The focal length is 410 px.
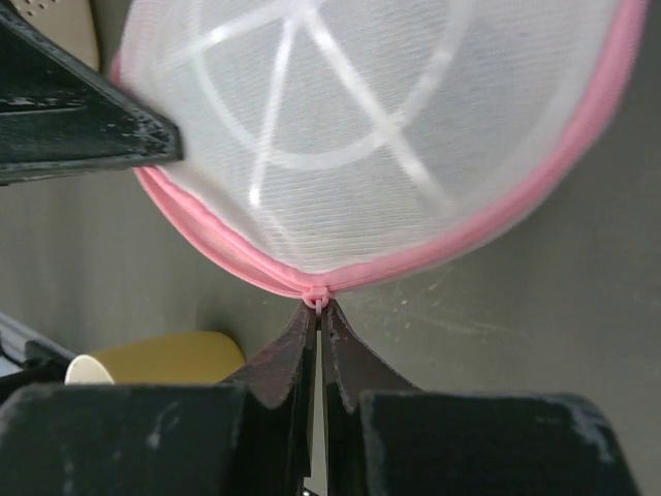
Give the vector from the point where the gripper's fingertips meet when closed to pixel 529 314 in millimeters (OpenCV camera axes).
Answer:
(101, 11, 48)

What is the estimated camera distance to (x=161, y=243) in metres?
0.364

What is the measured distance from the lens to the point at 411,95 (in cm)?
10.5

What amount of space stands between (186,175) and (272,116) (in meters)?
0.045

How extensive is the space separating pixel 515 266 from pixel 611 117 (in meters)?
0.076

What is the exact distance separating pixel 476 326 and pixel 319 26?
0.165 m

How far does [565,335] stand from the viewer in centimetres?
18.9

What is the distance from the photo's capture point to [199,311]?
343 millimetres

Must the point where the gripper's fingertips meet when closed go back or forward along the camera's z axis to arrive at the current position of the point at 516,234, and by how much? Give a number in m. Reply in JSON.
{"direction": "forward", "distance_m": 0.047}

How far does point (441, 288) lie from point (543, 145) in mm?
130

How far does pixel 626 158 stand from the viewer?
0.555 ft

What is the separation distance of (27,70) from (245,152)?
0.264ft

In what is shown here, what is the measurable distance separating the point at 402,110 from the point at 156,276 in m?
0.329

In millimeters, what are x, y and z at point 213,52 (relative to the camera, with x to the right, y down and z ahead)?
(-38, -65, 130)

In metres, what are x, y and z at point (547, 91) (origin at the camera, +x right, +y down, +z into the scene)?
(0.053, -0.039, 0.097)

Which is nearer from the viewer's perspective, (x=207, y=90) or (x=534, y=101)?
(x=534, y=101)

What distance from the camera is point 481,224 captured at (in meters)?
0.109

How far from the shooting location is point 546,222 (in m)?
0.189

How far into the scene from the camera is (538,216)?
190 mm

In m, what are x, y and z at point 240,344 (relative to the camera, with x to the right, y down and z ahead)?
(-0.071, 0.073, 0.318)

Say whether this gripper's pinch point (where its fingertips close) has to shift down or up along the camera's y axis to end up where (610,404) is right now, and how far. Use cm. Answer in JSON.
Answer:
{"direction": "down", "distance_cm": 4.9}

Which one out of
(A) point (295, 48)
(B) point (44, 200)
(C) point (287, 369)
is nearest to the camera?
(C) point (287, 369)

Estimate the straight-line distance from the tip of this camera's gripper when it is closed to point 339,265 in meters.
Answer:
0.029

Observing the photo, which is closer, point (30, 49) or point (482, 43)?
point (482, 43)

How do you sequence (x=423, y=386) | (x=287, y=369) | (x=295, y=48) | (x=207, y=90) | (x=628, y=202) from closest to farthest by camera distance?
1. (x=287, y=369)
2. (x=295, y=48)
3. (x=207, y=90)
4. (x=628, y=202)
5. (x=423, y=386)

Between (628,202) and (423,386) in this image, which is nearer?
(628,202)

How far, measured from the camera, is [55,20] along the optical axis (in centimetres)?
34.8
